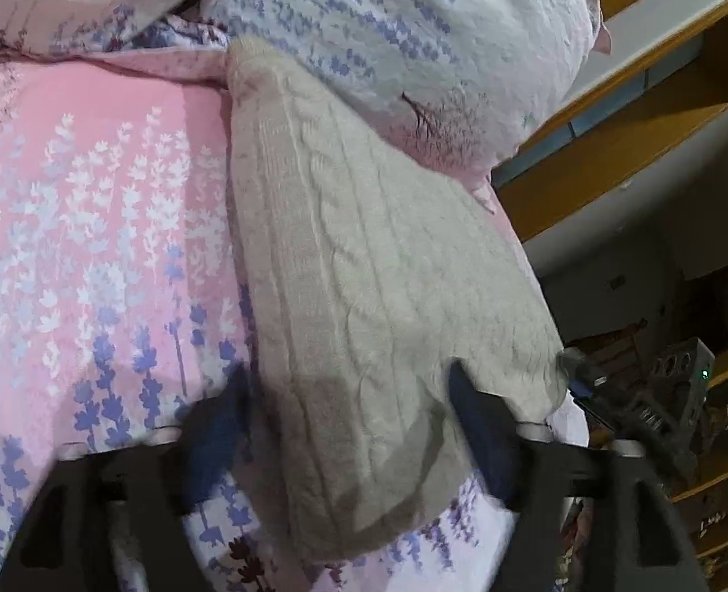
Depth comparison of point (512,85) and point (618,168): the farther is point (618,168).
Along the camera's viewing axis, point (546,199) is 143.0cm out.
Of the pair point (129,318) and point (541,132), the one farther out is point (541,132).
